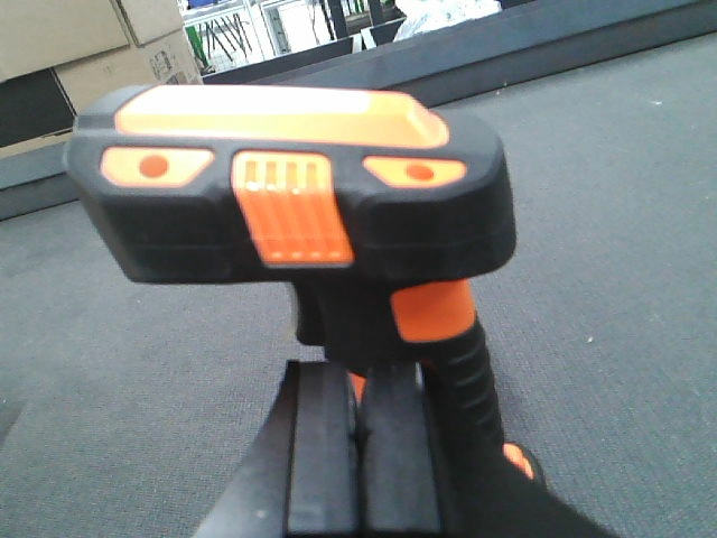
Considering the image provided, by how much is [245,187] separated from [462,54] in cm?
59.8

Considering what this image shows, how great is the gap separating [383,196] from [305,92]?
53 millimetres

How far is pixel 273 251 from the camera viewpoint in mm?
127

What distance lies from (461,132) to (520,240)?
26.0 centimetres

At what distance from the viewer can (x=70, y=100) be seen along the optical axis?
2.267ft

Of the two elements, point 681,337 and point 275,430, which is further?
point 681,337

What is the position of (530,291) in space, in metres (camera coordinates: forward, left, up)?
(0.328, -0.101, -0.023)

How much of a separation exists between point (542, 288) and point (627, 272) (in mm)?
48

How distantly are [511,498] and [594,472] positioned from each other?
176 mm

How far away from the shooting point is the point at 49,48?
65.8 cm

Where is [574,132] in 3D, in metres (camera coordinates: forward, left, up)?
(0.513, -0.198, 0.110)

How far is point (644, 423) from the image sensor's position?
235mm

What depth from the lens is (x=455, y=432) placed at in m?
0.085

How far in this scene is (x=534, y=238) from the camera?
37.7 cm

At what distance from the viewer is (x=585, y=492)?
215 mm

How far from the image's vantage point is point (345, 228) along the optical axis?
0.122 m

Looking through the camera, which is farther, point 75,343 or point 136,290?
point 136,290

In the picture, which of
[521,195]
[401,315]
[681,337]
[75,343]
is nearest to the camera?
[401,315]

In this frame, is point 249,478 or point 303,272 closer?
point 249,478

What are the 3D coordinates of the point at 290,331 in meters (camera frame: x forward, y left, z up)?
(0.351, 0.042, -0.050)

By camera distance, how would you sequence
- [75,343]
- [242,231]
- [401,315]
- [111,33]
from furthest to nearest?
[111,33] > [75,343] > [401,315] > [242,231]

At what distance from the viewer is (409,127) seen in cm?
13.2

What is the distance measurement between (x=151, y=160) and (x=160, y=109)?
17mm
